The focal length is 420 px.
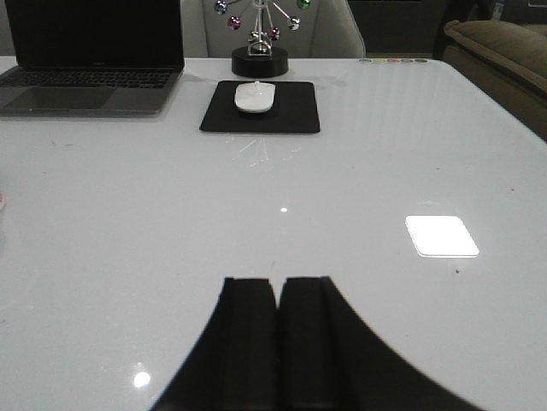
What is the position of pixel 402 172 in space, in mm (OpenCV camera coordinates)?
(150, -26, 480)

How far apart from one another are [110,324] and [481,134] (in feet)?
1.666

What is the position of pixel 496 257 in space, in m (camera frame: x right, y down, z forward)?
(0.192, 0.053, 0.362)

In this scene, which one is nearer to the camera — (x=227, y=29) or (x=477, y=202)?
(x=477, y=202)

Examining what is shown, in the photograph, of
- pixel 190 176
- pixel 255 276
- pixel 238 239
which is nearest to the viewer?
pixel 255 276

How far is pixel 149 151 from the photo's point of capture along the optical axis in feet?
1.692

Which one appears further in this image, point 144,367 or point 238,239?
point 238,239

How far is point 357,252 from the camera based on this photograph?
36.5 centimetres

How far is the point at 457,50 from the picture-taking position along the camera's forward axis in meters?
1.511

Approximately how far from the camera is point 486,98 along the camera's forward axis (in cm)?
67.8

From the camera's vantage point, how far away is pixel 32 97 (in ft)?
2.085

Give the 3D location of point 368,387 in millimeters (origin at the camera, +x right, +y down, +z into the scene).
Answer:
(16, 31, 68)

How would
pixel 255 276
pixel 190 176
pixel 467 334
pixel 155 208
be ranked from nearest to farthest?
pixel 467 334
pixel 255 276
pixel 155 208
pixel 190 176

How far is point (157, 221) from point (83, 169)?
142 millimetres

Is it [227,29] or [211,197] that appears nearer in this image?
[211,197]

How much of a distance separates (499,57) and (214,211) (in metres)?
1.222

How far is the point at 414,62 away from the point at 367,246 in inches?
23.02

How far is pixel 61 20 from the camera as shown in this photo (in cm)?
73.8

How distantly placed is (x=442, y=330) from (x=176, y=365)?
7.19 inches

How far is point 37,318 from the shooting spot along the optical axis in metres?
0.302

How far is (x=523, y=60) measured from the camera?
1195mm

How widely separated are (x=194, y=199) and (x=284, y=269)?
0.440ft

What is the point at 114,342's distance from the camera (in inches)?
11.29
